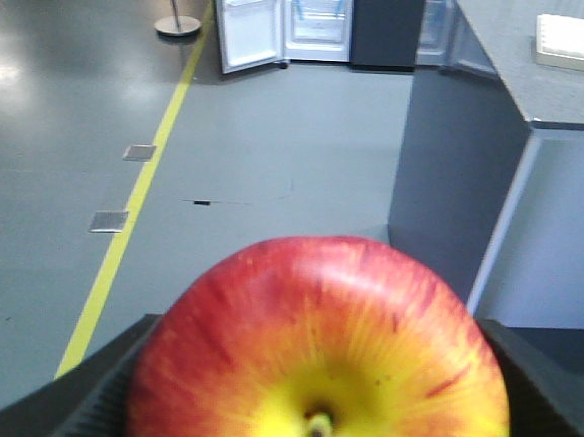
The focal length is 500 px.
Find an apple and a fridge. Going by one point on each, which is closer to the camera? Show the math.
Apple: pixel (318, 361), depth ≈ 8.5 cm
Fridge: pixel (259, 30), depth ≈ 261.8 cm
Compare the depths: 8.5 < 261.8
Closer: apple
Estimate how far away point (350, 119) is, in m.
2.461
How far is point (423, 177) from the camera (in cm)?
135.2
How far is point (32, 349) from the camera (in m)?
1.465
